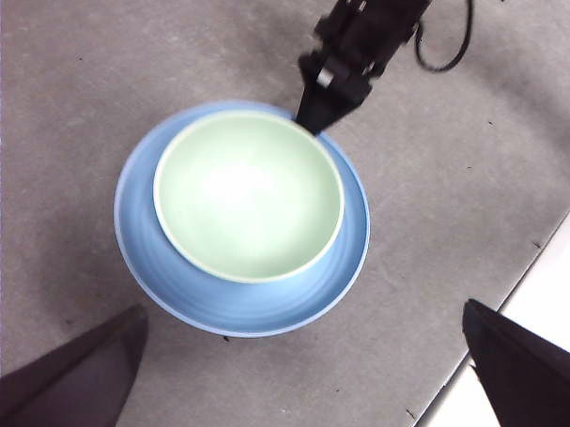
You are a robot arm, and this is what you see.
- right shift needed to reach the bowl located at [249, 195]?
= no
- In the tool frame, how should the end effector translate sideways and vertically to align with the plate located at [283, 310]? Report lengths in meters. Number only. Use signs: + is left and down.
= (+0.019, +0.110)
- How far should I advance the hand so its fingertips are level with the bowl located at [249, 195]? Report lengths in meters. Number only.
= 0.234
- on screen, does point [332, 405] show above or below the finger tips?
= below
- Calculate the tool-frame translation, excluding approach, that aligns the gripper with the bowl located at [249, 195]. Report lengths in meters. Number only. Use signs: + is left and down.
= (+0.050, +0.041)
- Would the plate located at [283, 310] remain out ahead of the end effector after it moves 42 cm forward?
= no
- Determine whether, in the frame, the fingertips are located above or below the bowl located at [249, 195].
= below
